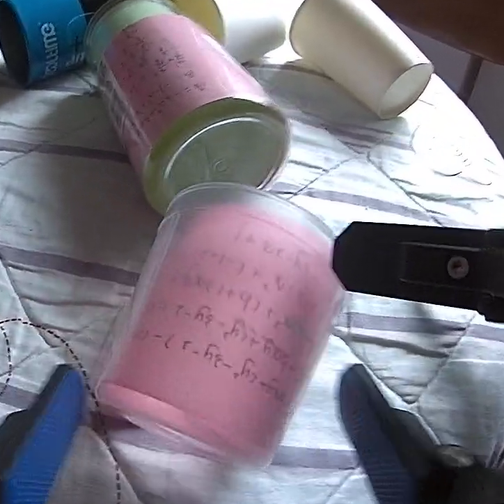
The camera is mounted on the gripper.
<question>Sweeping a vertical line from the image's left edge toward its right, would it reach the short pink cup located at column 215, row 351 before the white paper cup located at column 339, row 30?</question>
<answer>yes</answer>
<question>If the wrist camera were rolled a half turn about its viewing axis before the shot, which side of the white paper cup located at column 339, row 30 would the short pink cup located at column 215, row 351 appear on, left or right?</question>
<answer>right</answer>
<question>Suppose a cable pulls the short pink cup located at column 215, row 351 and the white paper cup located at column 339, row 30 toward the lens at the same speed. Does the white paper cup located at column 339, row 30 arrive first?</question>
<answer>no</answer>
